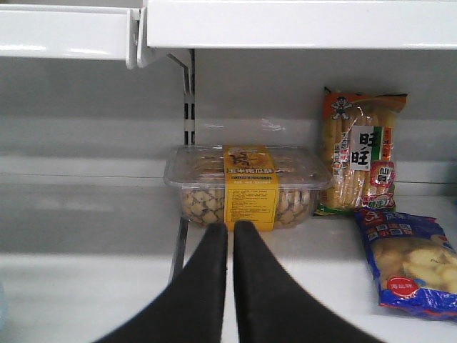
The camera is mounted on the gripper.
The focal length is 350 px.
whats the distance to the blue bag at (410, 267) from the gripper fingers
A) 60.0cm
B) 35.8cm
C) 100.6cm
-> B
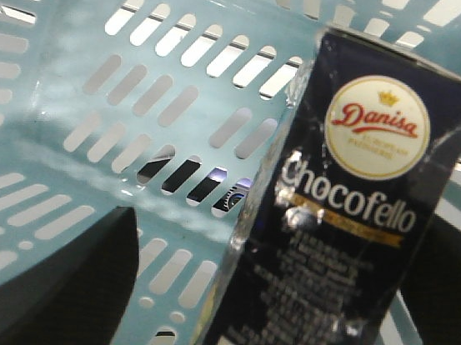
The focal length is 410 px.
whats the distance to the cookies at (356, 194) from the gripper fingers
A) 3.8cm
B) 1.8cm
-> A
